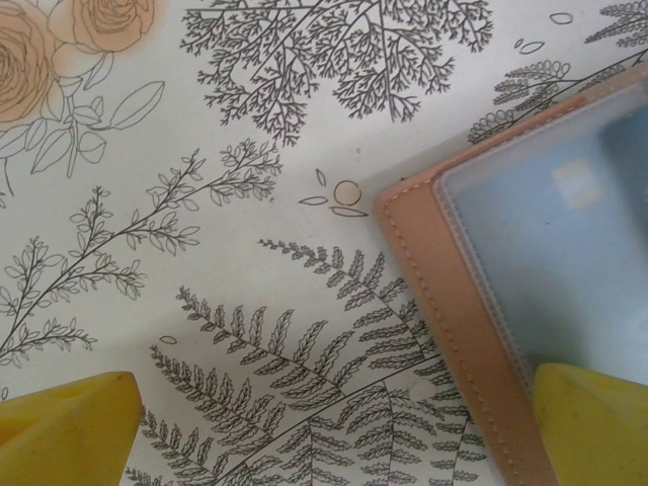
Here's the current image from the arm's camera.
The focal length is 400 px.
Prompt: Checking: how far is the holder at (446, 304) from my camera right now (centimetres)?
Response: 10.2 centimetres

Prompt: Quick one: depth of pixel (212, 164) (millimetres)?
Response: 114 millimetres

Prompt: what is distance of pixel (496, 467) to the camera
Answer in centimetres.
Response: 10.6 centimetres

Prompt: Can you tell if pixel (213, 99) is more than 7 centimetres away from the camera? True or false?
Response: true

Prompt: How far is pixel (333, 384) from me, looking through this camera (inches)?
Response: 4.4 inches

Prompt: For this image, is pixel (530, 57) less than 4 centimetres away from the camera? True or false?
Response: false

